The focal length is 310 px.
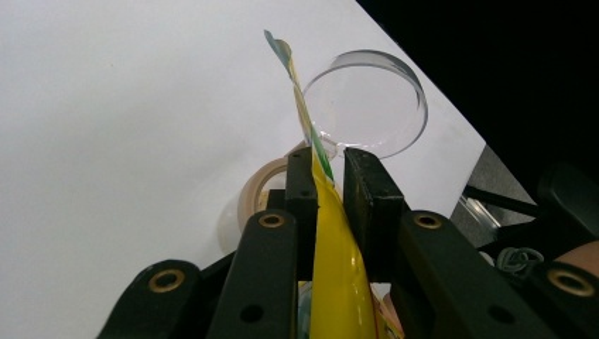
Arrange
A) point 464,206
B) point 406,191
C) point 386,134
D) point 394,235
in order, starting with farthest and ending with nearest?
point 464,206
point 406,191
point 386,134
point 394,235

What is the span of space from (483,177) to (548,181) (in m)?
1.299

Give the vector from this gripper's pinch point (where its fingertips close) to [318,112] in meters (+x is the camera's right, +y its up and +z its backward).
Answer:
(0.003, 0.039, -0.089)

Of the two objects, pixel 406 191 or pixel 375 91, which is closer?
pixel 375 91

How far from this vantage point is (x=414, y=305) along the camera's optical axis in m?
0.071

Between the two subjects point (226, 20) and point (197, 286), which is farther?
point (226, 20)

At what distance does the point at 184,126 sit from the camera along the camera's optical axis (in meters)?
0.294

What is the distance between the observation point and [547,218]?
0.378m

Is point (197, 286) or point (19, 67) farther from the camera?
point (19, 67)

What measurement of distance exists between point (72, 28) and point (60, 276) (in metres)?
0.218

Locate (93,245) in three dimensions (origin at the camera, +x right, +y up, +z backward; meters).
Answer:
(-0.158, -0.058, -0.234)

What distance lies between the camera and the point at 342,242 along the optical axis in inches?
3.43

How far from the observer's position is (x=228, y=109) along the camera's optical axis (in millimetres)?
319

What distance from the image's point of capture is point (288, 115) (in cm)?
34.8

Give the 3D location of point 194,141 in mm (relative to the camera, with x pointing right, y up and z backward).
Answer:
(-101, 27, -293)

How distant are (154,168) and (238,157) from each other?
0.077 metres

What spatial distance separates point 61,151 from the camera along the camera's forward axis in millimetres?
245

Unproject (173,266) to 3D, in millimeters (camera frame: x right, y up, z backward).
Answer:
(-26, -20, -63)

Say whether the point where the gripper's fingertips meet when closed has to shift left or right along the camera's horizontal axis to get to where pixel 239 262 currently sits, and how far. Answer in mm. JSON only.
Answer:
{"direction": "left", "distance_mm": 22}

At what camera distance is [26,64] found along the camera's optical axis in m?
0.254

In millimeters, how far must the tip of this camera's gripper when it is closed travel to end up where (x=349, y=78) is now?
90

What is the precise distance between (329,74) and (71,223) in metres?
0.222

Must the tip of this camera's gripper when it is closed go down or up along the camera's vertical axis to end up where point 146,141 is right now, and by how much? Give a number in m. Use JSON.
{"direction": "up", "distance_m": 0.027}

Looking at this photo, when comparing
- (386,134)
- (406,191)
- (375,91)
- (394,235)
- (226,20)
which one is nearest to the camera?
(394,235)

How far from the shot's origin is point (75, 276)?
0.733 ft

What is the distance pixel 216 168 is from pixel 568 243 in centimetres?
42.5

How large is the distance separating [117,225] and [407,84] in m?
0.238
